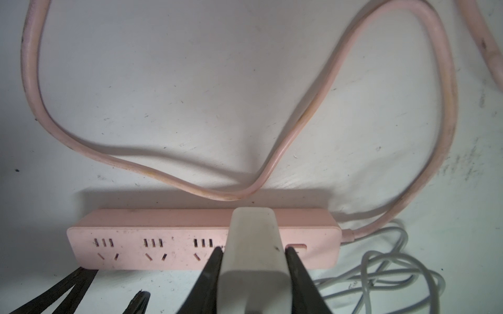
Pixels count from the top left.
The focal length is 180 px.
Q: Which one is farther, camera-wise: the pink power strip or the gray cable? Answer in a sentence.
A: Comparing the gray cable and the pink power strip, the more distant object is the gray cable.
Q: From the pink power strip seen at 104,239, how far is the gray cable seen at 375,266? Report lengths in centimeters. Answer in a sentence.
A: The direct distance between the pink power strip seen at 104,239 and the gray cable seen at 375,266 works out to 26.6 centimetres.
